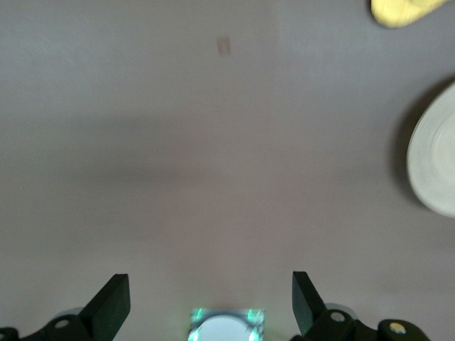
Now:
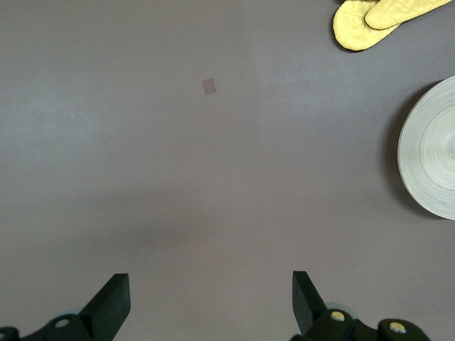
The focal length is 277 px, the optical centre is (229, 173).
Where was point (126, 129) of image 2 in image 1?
[129, 81]
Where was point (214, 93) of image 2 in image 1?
[228, 52]
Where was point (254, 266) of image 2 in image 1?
[246, 233]
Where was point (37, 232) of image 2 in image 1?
[32, 177]
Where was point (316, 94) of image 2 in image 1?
[337, 67]
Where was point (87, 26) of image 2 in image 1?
out of view
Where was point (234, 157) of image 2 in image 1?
[240, 125]
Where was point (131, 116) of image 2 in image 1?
[135, 67]
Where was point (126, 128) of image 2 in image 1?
[129, 80]
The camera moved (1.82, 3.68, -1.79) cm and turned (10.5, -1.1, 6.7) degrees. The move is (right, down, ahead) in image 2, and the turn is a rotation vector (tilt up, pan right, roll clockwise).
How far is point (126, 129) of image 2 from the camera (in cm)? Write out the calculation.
In image 1: (129, 81)
Lens distortion: small
With the camera's turn undone = (129, 81) rotated by (-10.5, 1.1, -6.7) degrees = (132, 146)
Parallax in y = 146 - 129 = 17 px
Pixels from centre = 146 - 173 = -27 px
Depth = (focal length * move down - pixels from centre * move ahead) / parallax = (277 * 3.68 - (-27) * (-1.79)) / 17 = (1019.36 - 48.33) / 17 = 971.03 / 17 = 57.1 cm
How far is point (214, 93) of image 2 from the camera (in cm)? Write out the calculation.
In image 1: (228, 52)
Lens distortion: small
With the camera's turn undone = (228, 52) rotated by (-10.5, 1.1, -6.7) degrees = (223, 109)
Parallax in y = 109 - 93 = 16 px
Pixels from centre = 109 - 173 = -64 px
Depth = (focal length * move down - pixels from centre * move ahead) / parallax = (277 * 3.68 - (-64) * (-1.79)) / 16 = (1019.36 - 114.56) / 16 = 904.8 / 16 = 56.5 cm
